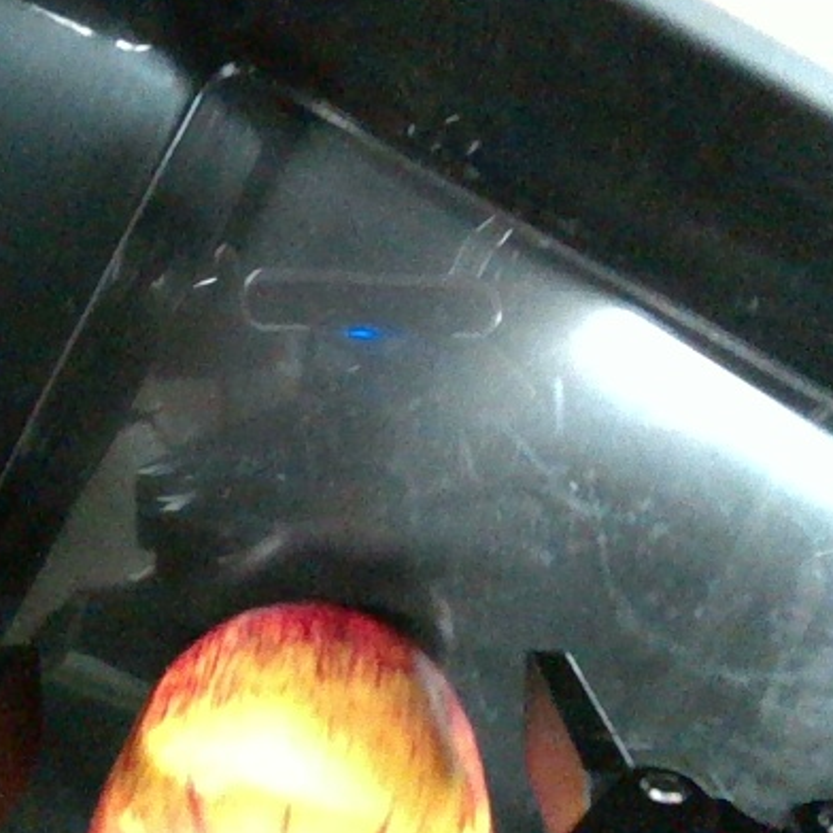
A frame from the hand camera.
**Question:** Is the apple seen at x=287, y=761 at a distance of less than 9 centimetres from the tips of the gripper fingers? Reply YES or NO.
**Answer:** YES

